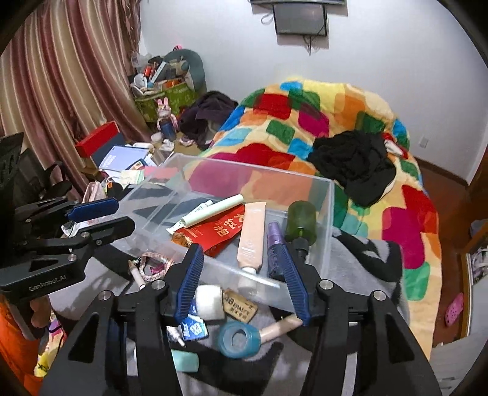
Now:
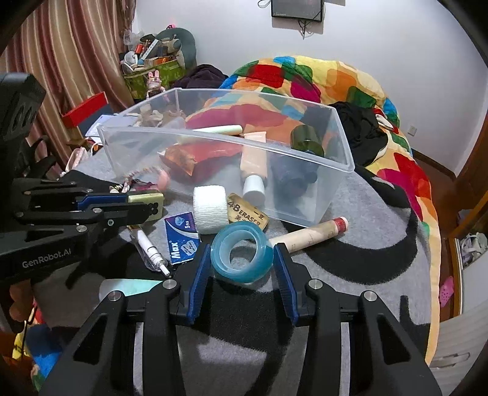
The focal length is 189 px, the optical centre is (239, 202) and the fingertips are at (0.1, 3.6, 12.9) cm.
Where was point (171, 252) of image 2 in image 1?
[183, 330]
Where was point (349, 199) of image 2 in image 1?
[335, 277]
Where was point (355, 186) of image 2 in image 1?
[343, 265]
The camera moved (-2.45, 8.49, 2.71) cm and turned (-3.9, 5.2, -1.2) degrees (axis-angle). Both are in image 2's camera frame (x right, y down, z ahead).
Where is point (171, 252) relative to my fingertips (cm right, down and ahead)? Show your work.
Same point in image 1: (183, 330)
Lens distortion: too large to triangulate
Depth by eye ≈ 13.3 cm
Right of the camera ≈ -5.1 cm
Down from the camera ≈ 3.8 cm
Offset = (right, down, depth) - fingertips = (-5.1, 3.8, 13.3) - (0.1, 3.6, 12.9) = (-5.2, 0.2, 0.4) cm
If I closed now, would that point be between the fingertips? no
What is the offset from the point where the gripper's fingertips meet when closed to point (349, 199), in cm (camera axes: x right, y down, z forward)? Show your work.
Same point in image 1: (335, 277)
Lens distortion: too large to triangulate
Depth by eye ≈ 18.6 cm
Right of the camera ≈ 12.2 cm
Down from the camera ≈ -0.3 cm
Offset = (right, down, depth) - fingertips = (12.2, -0.3, 18.6) - (0.1, 3.6, 12.9) = (12.1, -3.9, 5.7) cm
If I closed now, would that point be between the fingertips? no
